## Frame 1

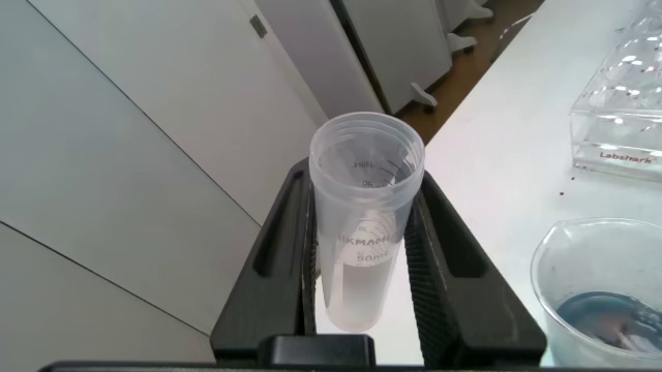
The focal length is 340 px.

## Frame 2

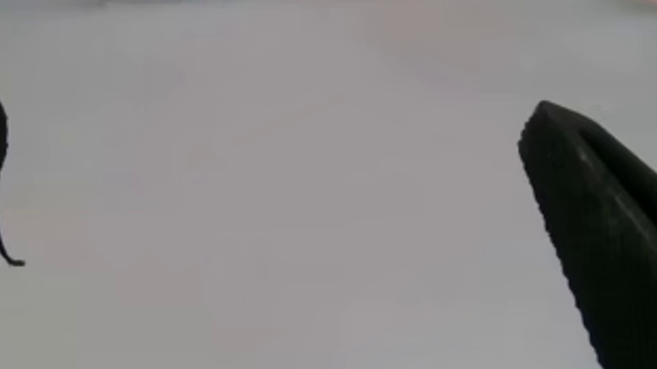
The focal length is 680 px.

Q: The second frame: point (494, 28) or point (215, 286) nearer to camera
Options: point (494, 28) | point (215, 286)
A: point (215, 286)
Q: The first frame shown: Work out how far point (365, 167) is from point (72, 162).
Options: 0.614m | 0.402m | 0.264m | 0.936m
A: 0.936m
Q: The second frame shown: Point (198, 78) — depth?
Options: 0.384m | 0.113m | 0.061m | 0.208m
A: 0.384m
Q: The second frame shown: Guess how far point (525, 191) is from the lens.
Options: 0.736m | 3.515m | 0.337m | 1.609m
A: 0.337m
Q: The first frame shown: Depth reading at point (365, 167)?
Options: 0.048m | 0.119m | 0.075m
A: 0.119m
